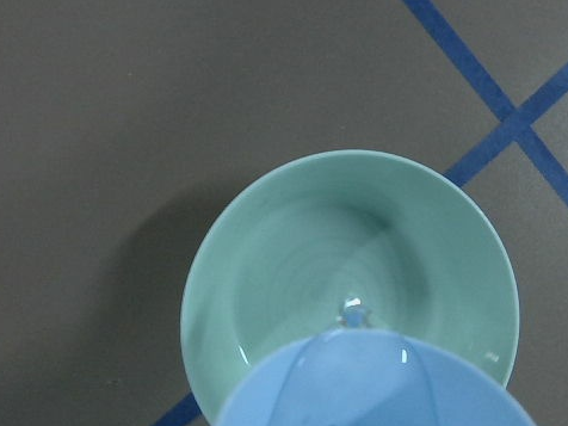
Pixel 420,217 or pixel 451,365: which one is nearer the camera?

I'd say pixel 451,365.

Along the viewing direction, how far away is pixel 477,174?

That's 9.5 inches.

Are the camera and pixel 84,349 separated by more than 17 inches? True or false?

False.

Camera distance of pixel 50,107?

Depth: 8.9 inches.

